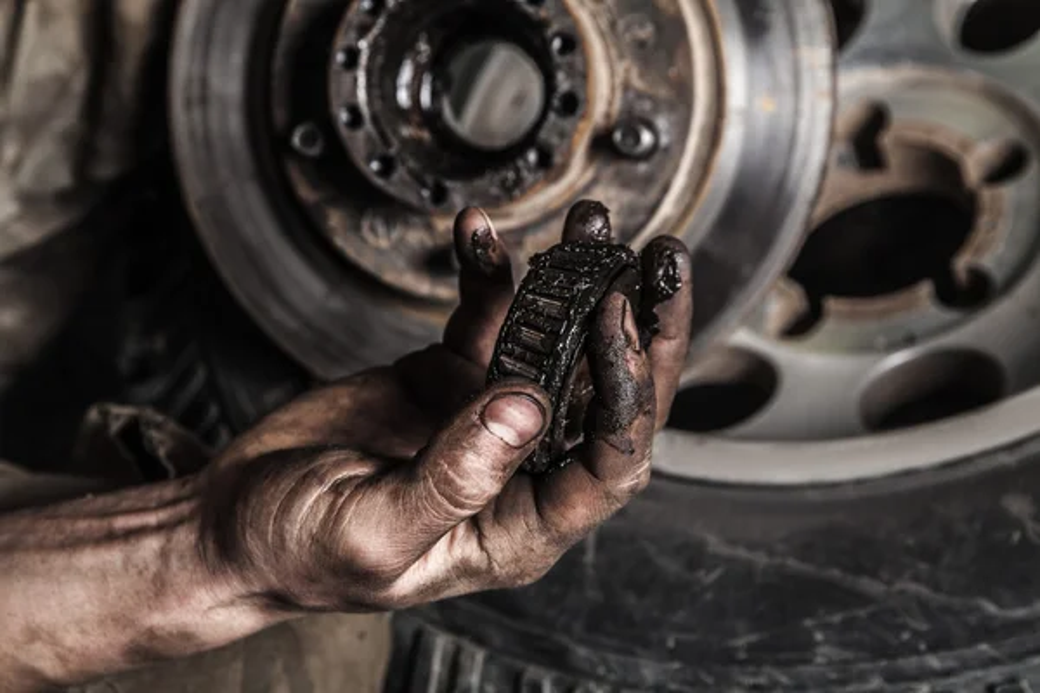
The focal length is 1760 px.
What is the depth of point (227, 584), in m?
0.51
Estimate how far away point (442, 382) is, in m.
0.54
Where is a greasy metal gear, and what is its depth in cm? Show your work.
Location: (560, 330)
Opposite edges: (524, 466), (586, 243)
Size in pixels = √((586 - 524)² + (466 - 243)²) = 231 px
Physical size ≈ 6.3 cm
Depth = focal length · physical size / size in pixels = 1760 · 6.3 / 231 = 48.0 cm
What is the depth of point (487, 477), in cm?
44.2
